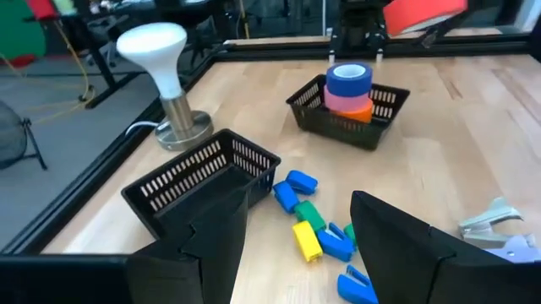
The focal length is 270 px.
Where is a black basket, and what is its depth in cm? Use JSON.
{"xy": [333, 126], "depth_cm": 40.0}
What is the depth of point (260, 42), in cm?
81.2
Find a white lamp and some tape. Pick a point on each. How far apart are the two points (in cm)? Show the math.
White lamp: pixel (150, 45), depth ~ 36.3 cm
Tape: pixel (348, 75), depth ~ 36.6 cm
Offset in the image plane ~ 26.8 cm
Depth offset = 36.6 - 36.3 = 0.3 cm
Total distance = sqrt(offset in the image plane**2 + depth offset**2) = sqrt(26.8**2 + 0.3**2) = 26.8 cm
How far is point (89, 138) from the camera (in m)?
2.298
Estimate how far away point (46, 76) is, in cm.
369.9
